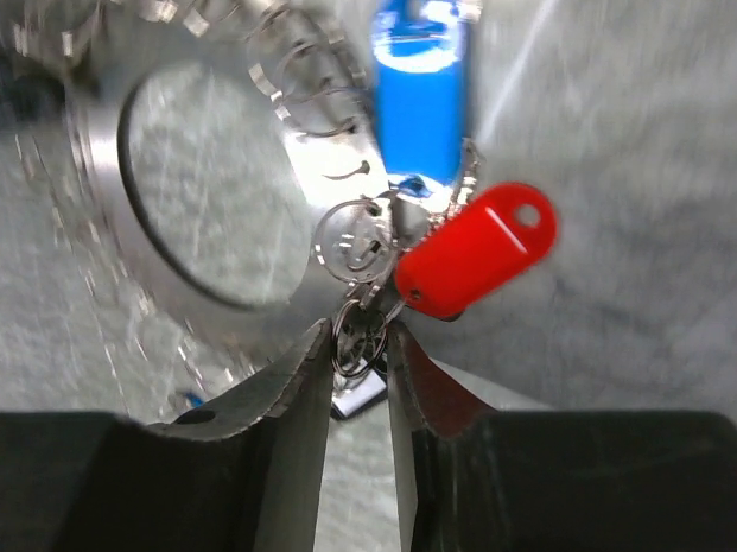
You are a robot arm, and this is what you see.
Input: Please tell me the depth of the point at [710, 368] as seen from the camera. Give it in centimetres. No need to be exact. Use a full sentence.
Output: Along the camera's viewing axis, the point at [710, 368] is 11cm out.
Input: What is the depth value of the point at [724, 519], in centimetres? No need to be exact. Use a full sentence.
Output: The picture puts the point at [724, 519] at a depth of 3cm.
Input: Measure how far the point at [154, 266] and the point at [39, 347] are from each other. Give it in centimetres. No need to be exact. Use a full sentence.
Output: Taking depth into account, the point at [154, 266] and the point at [39, 347] are 17cm apart.
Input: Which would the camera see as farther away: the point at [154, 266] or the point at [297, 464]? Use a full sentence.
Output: Of the point at [154, 266] and the point at [297, 464], the more remote from the camera is the point at [154, 266].
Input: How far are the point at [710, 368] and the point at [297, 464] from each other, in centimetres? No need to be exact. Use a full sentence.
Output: Measured in 3D, the distance from the point at [710, 368] to the point at [297, 464] is 10cm.
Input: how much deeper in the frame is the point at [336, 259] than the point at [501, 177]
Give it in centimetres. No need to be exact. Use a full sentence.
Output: Seen from the camera, the point at [336, 259] lies further off than the point at [501, 177] by about 4cm.
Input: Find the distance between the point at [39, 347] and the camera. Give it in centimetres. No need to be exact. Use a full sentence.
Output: The point at [39, 347] appears at a camera distance of 31cm.
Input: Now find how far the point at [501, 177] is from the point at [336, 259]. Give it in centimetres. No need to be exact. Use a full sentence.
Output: The distance of the point at [336, 259] from the point at [501, 177] is about 6cm.
